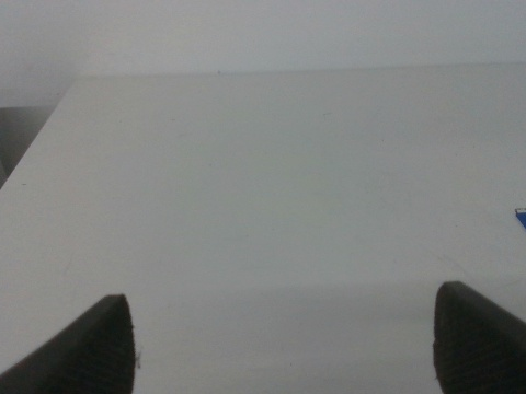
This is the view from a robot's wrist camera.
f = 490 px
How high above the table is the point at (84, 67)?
It's 0.016 metres up.
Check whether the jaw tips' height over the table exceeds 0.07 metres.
Yes.
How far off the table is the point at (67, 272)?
Its height is 0.000 metres.
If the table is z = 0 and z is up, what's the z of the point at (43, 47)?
It's 0.041 metres up.
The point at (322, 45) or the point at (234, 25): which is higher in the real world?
The point at (234, 25) is higher.
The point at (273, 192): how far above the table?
It's 0.000 metres up.
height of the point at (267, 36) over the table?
Its height is 0.046 metres.
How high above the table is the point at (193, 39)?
Its height is 0.046 metres.
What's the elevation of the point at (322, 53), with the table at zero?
Its height is 0.023 metres.
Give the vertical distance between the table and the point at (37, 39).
Its height is 0.051 metres.
